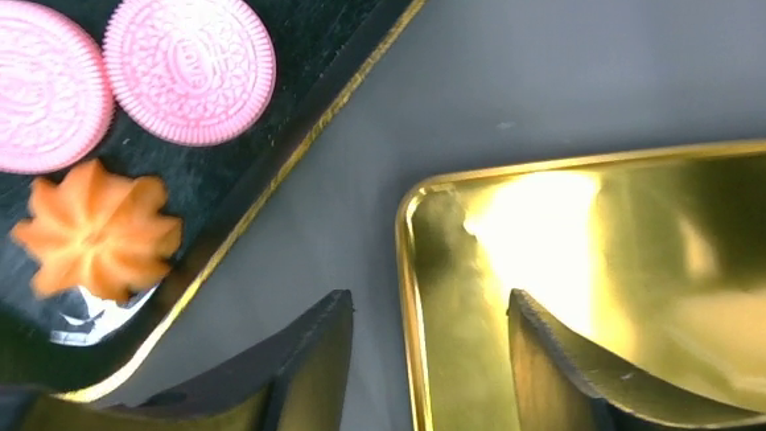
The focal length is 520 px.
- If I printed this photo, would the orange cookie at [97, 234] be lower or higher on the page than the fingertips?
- In the photo, the orange cookie at [97, 234] appears higher than the fingertips.
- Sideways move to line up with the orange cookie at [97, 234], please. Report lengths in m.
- 0.093 m to the left or so.
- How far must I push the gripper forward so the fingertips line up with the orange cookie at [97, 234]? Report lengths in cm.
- Approximately 1.0 cm.
